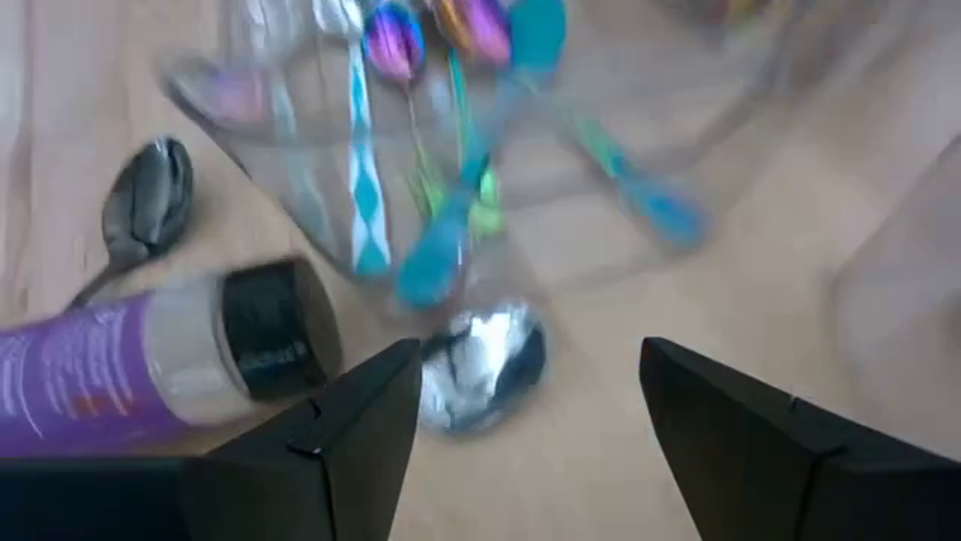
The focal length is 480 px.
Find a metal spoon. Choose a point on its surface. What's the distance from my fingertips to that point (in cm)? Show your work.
Where the fingertips would meet: pixel (529, 355), depth ≈ 10.9 cm
Metal spoon: pixel (481, 365), depth ≈ 17.2 cm
Ahead = object depth − fingertip depth = 17.2 − 10.9 = 6.3 cm
Right of the fingertips ≈ -1.1 cm
Down from the fingertips ≈ 1.5 cm
Straight-line distance = √(ahead² + right² + down²) = √(6.3² + (-1.1)² + 1.5²) = 6.6 cm
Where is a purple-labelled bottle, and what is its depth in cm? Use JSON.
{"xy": [143, 361], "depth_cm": 13.4}
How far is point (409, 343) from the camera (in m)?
0.101
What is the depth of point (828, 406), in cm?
16.6
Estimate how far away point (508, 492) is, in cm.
15.4
